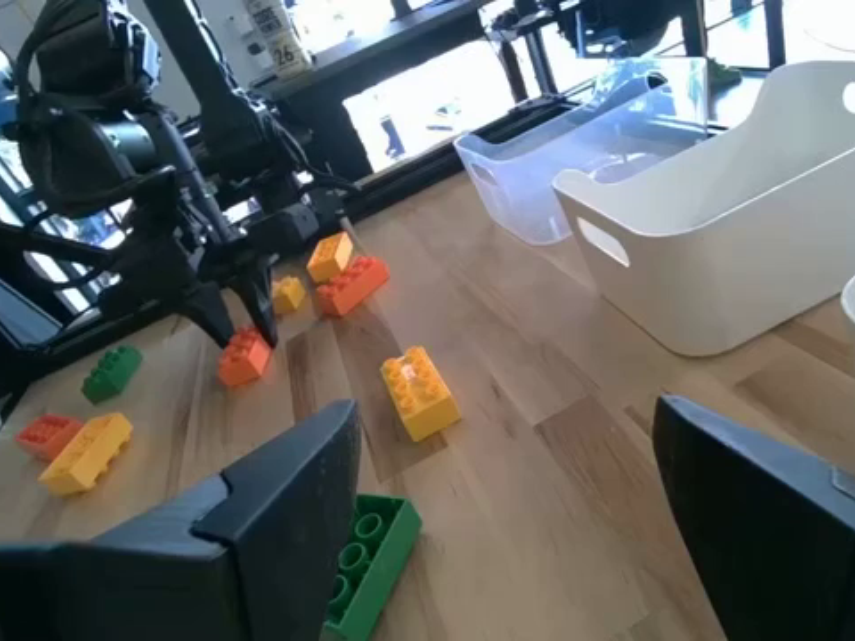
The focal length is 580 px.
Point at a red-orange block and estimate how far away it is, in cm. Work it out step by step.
Position in the image: (350, 287)
Opposite edges: (322, 309), (381, 261)
Span in pixels = sqrt((381 - 322)^2 + (309 - 261)^2) = 76 px
Real span: about 7.1 cm
Distance = focal length * real span / span in pixels = 580 * 7.1 / 76 = 54.2 cm
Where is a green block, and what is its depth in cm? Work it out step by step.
Position in the image: (109, 380)
Opposite edges: (91, 401), (132, 348)
Span in pixels = sqrt((132 - 91)^2 + (401 - 348)^2) = 67 px
Real span: about 6.8 cm
Distance = focal length * real span / span in pixels = 580 * 6.8 / 67 = 58.9 cm
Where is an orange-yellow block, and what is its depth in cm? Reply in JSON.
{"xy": [68, 478], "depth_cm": 42.0}
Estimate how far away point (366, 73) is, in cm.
105.2
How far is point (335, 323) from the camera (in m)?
0.52
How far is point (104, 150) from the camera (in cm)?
39.1
